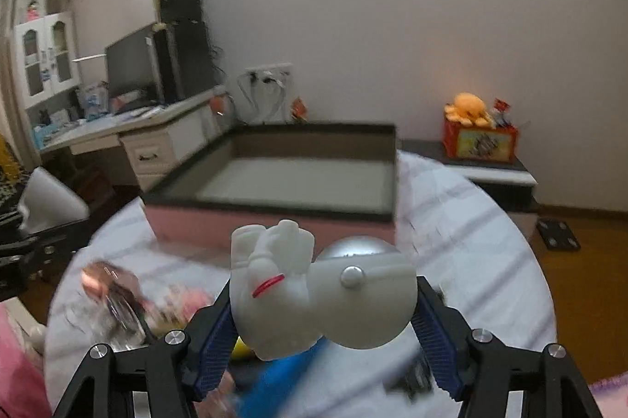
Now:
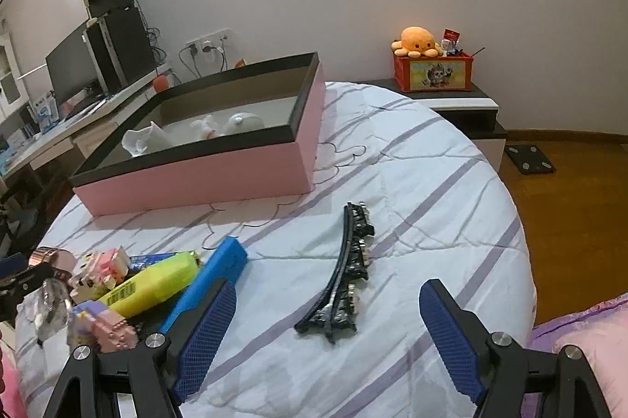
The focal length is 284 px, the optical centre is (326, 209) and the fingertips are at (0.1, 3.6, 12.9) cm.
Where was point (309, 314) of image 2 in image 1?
[395, 375]
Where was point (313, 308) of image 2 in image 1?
[398, 371]
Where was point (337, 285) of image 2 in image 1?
[421, 355]
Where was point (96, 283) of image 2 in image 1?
[180, 321]
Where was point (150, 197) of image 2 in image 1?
[226, 239]
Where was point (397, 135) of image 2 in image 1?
[465, 224]
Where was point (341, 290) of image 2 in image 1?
[424, 360]
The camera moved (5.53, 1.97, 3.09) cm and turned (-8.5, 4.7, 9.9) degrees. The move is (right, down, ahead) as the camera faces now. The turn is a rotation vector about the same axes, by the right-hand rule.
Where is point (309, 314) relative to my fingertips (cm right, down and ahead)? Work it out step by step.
Match in image 1: (395, 375)
Lens distortion: too large to triangulate
Estimated depth ≈ 13.7 cm
Right of the camera ≈ -0.8 cm
Down from the camera ≈ 5.3 cm
Offset = (right, down, depth) − fingertips = (-0.8, 5.3, 13.7) − (0.1, 3.6, 12.9) = (-0.9, 1.7, 0.8) cm
Between the fingers? no
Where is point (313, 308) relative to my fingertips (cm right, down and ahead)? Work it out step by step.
Match in image 1: (398, 371)
Lens distortion: too large to triangulate
Estimated depth ≈ 14.0 cm
Right of the camera ≈ -0.7 cm
Down from the camera ≈ 5.1 cm
Offset = (right, down, depth) − fingertips = (-0.7, 5.1, 14.0) − (0.1, 3.6, 12.9) = (-0.8, 1.5, 1.1) cm
Between the fingers? maybe
